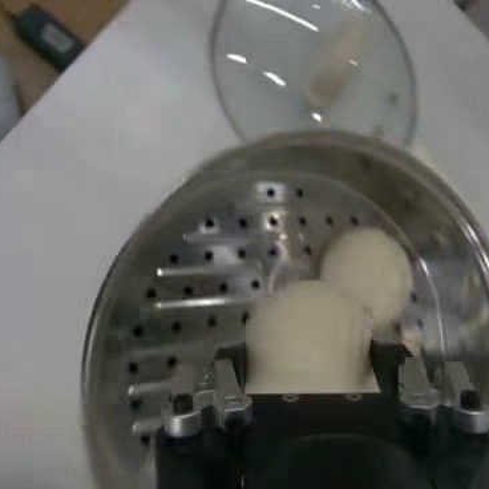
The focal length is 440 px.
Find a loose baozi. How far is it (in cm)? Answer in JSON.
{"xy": [367, 269], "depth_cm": 31.8}
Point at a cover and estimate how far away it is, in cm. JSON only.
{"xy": [312, 67], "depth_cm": 54.3}
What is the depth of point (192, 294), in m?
0.30
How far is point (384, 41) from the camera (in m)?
0.60
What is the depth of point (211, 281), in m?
0.31
